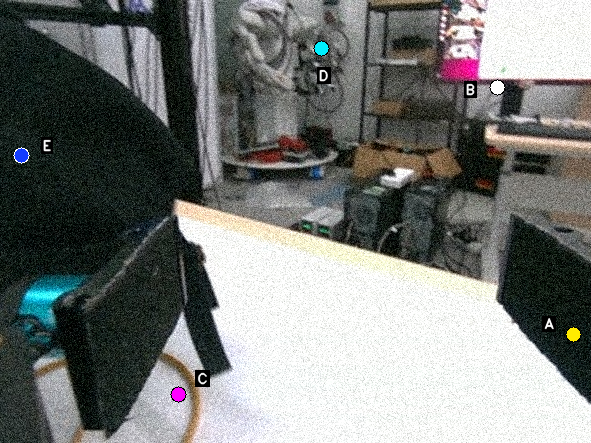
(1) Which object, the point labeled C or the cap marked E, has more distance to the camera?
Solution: the point labeled C
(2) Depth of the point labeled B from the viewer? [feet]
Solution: 9.3 ft
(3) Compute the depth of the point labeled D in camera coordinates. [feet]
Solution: 10.2 ft
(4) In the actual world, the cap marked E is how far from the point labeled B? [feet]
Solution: 10.6 ft
